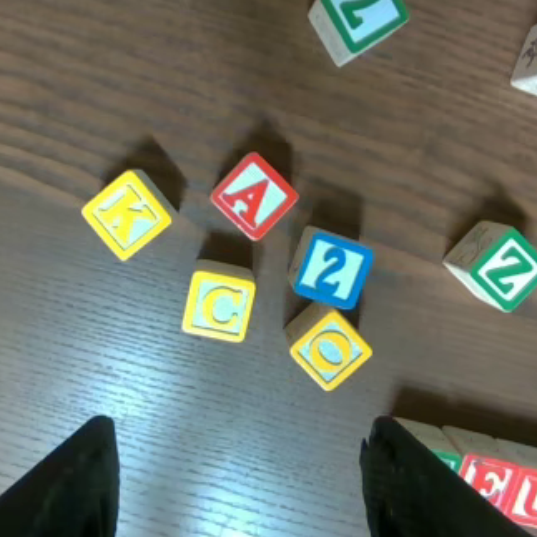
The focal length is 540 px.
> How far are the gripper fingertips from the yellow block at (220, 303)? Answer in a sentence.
The gap is 15.4 cm.
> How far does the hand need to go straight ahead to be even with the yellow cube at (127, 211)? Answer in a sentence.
That'd be 15.4 cm.
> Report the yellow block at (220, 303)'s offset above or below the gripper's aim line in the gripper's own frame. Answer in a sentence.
You'd move 5.7 cm down.
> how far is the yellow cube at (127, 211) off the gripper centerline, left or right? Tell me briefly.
4.8 cm to the left.
